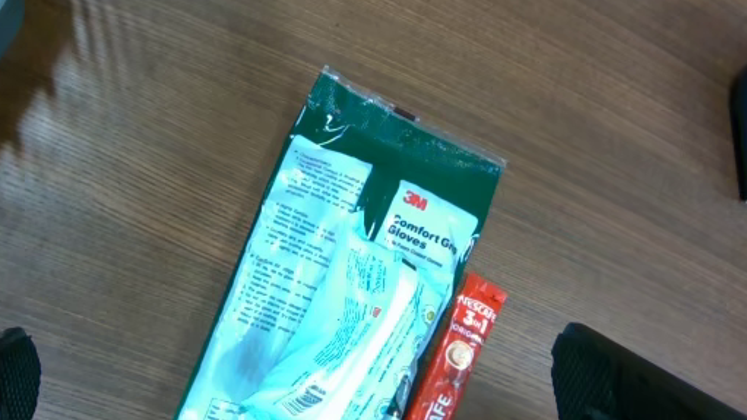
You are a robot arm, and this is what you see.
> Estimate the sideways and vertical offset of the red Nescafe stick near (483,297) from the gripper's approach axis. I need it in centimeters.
Right by 11.4 cm, down by 12.6 cm
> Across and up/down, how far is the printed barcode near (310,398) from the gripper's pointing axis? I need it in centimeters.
Right by 0.3 cm, down by 13.0 cm
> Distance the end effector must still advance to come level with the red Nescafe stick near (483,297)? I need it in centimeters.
17.2 cm
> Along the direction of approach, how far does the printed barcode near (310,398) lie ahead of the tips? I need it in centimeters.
9.8 cm
